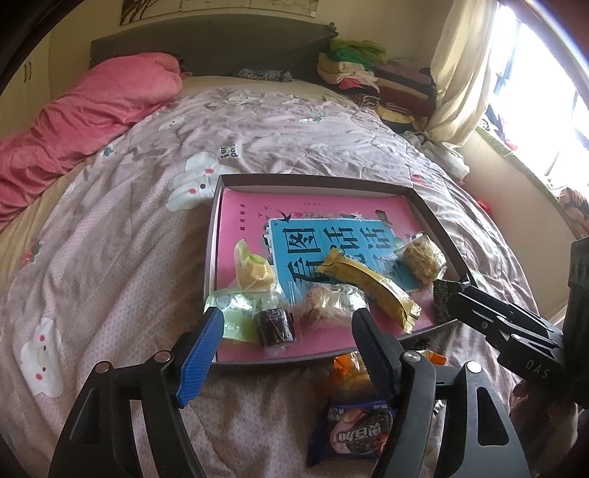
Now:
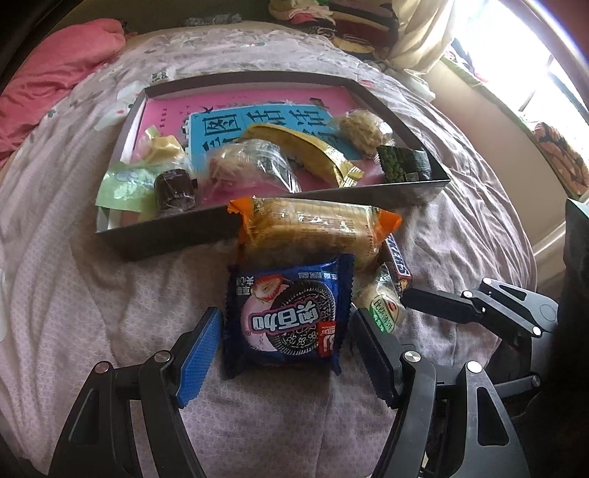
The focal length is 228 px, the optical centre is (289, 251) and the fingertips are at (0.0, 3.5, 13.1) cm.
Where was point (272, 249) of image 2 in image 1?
[357, 389]
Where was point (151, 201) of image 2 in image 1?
[253, 331]
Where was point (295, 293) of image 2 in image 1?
[369, 418]
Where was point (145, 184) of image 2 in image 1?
[245, 313]
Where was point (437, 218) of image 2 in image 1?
[469, 336]
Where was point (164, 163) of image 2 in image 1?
[260, 292]
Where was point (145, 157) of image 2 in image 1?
[242, 282]
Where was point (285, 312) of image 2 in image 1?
[360, 429]
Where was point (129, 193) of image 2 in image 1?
[233, 322]
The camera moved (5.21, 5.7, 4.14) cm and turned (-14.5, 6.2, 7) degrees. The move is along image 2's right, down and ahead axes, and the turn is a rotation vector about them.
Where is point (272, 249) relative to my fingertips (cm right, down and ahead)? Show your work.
Same point in image 1: (357, 389)
Lens distortion: too large to triangulate
Depth ≈ 12.0 cm
Right of the camera = (x − centre x) × depth / focal length = (272 − 289) × 12.0 / 228 = -0.9 cm
Down from the camera = (y − centre y) × depth / focal length = (249 − 251) × 12.0 / 228 = -0.1 cm
From the fingertips = (right, down, depth) − fingertips = (-0.9, -0.1, 12.0) − (0.0, 3.5, 13.1) = (-0.9, -3.6, -1.1) cm
Between the fingers? no
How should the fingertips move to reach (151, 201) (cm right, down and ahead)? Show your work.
Same point in image 1: (253, 331)
Lens distortion: too large to triangulate
Depth ≈ 13.1 cm
Right of the camera ≈ -9.3 cm
Down from the camera ≈ -3.4 cm
From the fingertips = (right, down, depth) − fingertips = (-9.3, -3.4, 13.1) − (0.0, 3.5, 13.1) = (-9.3, -6.9, 0.0) cm
Between the fingers? no
